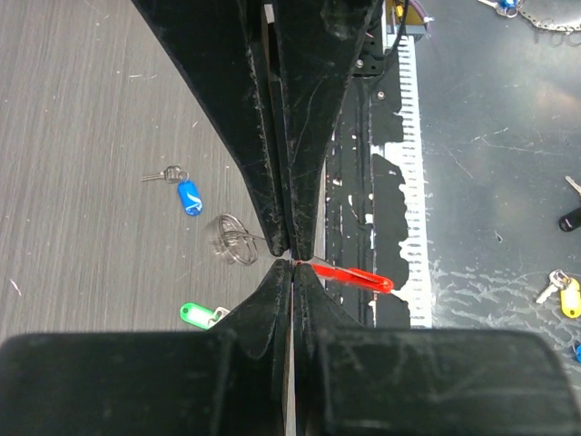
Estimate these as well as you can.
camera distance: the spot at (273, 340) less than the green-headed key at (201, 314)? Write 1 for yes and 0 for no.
1
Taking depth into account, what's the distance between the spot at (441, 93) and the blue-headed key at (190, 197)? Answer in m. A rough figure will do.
about 0.37 meters
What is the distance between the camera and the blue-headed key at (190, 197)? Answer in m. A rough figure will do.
about 0.50 meters
